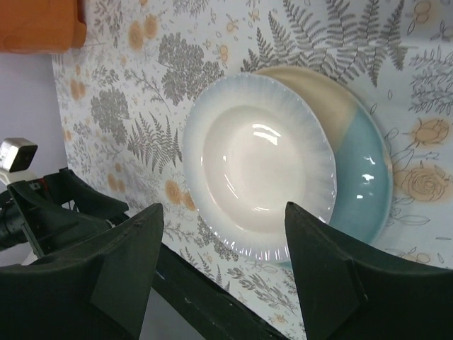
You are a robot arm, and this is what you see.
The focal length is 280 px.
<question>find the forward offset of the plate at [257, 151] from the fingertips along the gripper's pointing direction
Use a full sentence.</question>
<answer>Projected onto the approach axis, the distance from the fingertips to the plate at [257, 151] comes to 118 millimetres.</answer>
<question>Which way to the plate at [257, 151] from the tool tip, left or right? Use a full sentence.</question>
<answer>In this image, the plate at [257, 151] sits on the gripper's right.</answer>
